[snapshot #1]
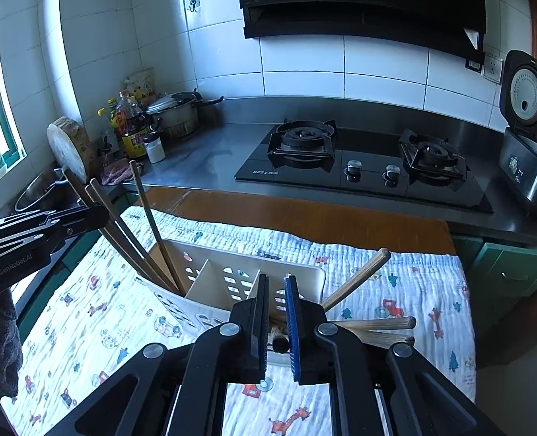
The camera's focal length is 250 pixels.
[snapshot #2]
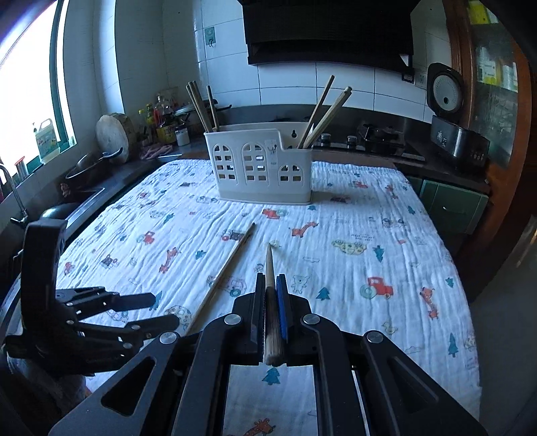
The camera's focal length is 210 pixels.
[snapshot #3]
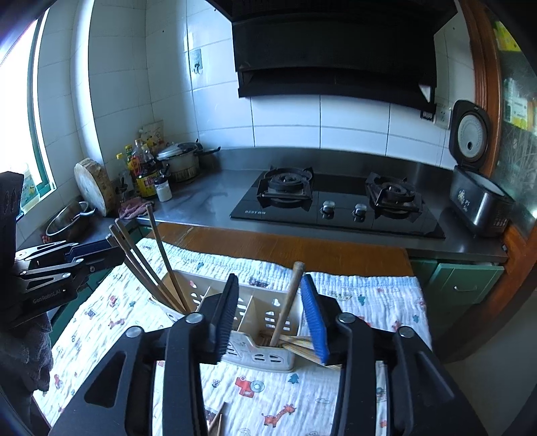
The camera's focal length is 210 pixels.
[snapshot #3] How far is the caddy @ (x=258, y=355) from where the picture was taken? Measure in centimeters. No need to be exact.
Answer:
The caddy @ (x=258, y=355) sits about 23 cm away.
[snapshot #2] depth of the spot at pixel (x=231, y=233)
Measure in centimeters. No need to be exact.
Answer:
The camera is 33 cm from the spot at pixel (x=231, y=233).
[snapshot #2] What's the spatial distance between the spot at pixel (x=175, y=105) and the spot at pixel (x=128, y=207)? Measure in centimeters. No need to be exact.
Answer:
It's about 106 cm.
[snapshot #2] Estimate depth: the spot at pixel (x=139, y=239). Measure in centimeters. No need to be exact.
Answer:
Maybe 33 cm.
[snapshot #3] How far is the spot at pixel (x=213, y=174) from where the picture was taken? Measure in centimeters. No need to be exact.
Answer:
Looks like 104 cm.
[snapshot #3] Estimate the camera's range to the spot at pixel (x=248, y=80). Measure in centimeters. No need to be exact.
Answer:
75 cm.
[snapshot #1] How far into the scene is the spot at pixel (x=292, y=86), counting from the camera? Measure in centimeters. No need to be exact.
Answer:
88 cm, roughly.
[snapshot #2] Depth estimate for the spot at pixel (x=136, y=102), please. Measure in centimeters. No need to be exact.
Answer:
The spot at pixel (x=136, y=102) sits about 86 cm away.
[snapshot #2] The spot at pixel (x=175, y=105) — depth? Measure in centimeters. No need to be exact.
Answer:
About 111 cm from the camera.
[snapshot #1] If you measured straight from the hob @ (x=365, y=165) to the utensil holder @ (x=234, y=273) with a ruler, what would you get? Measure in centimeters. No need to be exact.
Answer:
approx 55 cm
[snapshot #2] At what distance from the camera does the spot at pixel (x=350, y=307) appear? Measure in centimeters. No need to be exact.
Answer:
The depth is 21 cm.
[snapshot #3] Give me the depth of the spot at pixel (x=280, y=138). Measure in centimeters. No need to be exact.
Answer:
Depth: 94 cm.
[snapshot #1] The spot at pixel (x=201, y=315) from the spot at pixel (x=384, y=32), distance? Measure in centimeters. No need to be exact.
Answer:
~93 cm
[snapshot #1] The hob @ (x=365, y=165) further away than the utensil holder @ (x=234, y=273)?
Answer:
yep
